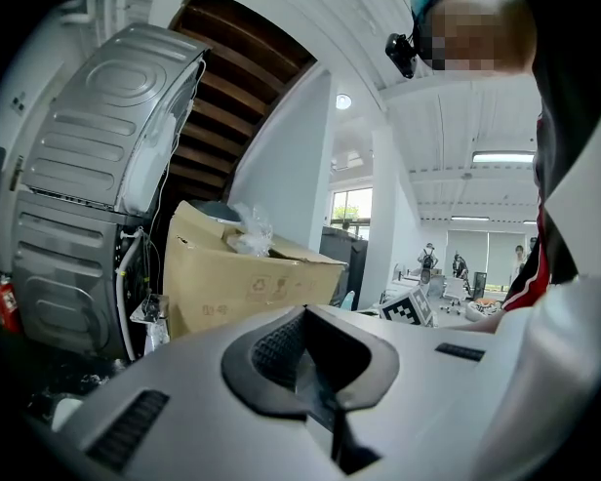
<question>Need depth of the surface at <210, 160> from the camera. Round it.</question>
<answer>Depth: 150 centimeters.</answer>
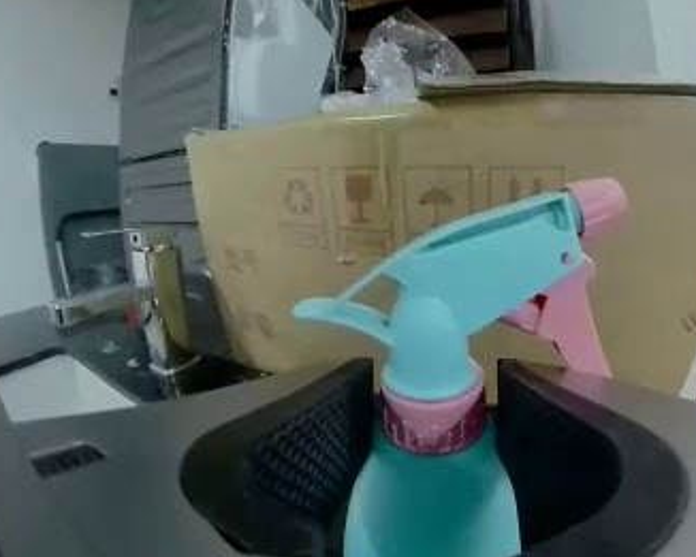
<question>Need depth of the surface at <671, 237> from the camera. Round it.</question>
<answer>Depth: 15 centimeters.</answer>
